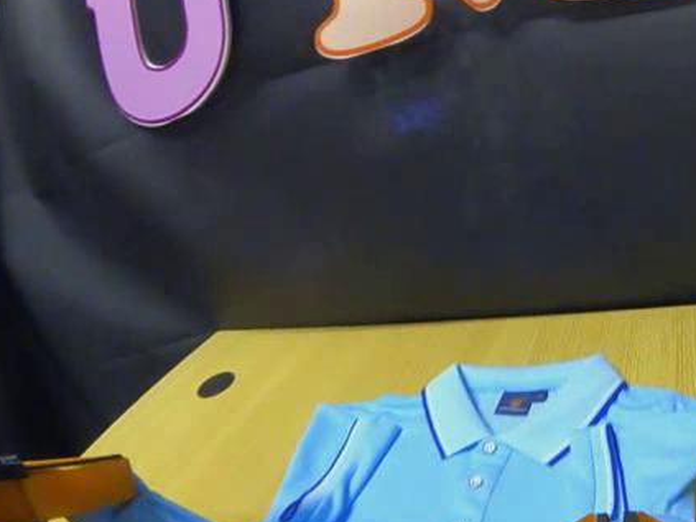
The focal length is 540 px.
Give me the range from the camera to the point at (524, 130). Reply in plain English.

That's 429 millimetres.

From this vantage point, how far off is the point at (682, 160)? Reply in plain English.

That's 372 millimetres.

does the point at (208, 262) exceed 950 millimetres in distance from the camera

No

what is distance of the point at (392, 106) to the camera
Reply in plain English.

The camera is 475 millimetres from the point at (392, 106).

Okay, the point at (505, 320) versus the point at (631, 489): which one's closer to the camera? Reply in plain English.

The point at (631, 489) is closer.

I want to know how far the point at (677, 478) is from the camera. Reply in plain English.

I'd say 240 millimetres.

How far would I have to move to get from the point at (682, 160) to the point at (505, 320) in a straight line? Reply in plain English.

They're about 259 millimetres apart.

